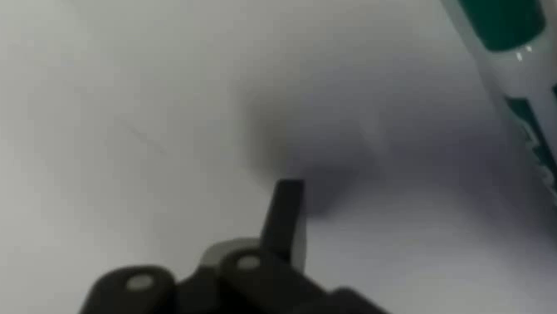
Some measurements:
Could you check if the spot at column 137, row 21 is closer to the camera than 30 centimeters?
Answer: yes
